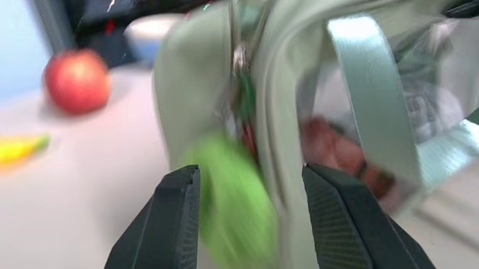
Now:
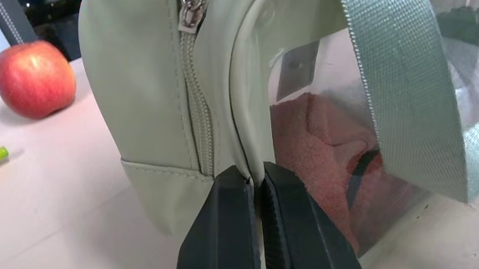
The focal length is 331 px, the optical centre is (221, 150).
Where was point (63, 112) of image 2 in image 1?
[97, 112]
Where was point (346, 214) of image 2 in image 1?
hidden
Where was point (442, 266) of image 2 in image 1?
hidden
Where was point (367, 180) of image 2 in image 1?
hidden
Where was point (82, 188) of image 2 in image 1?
[110, 175]
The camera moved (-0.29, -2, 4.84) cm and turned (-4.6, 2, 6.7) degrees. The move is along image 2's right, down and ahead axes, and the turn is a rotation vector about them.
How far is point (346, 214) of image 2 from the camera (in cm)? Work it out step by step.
In image 1: hidden, so can't triangulate
Depth ≈ 17.2 cm
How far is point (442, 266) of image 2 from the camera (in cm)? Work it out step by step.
In image 1: hidden, so can't triangulate
Depth ≈ 15.3 cm
